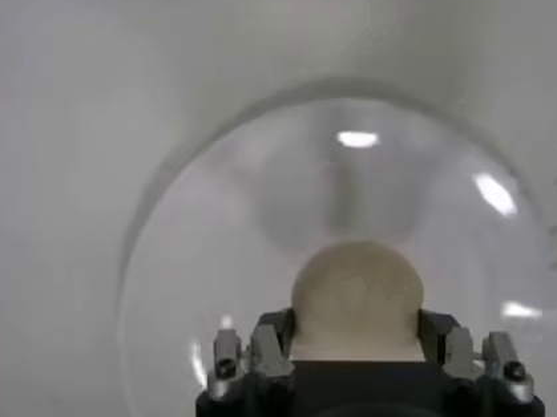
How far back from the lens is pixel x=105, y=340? 34.9 centimeters
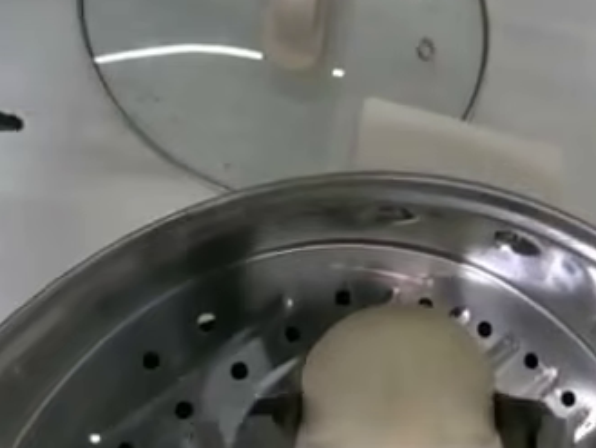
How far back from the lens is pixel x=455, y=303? 24.9 centimeters
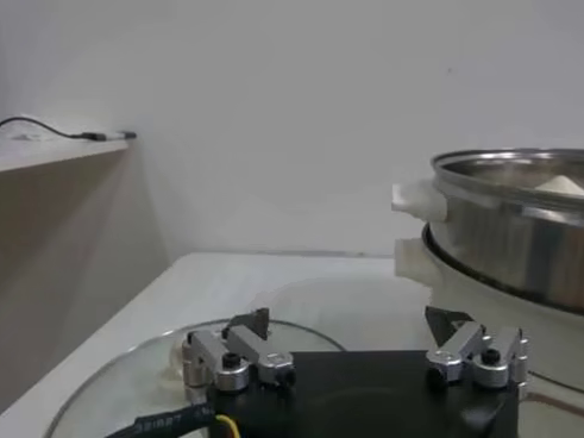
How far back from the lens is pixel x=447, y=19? 58.5 centimeters
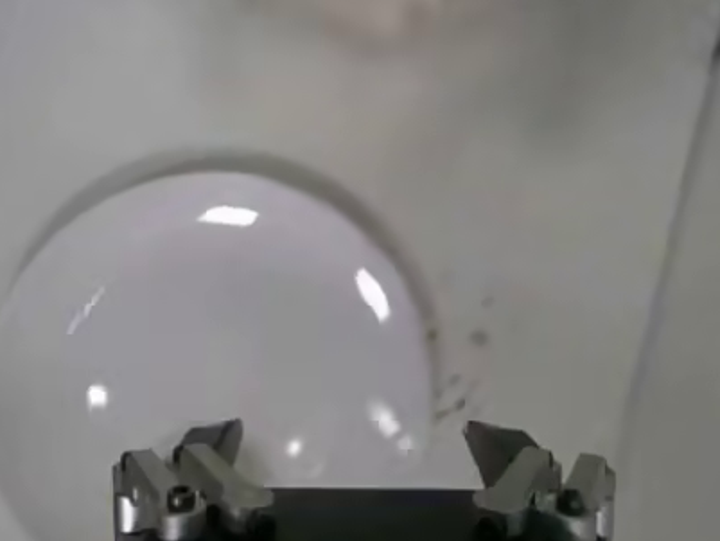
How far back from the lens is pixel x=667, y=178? 52.4 centimeters
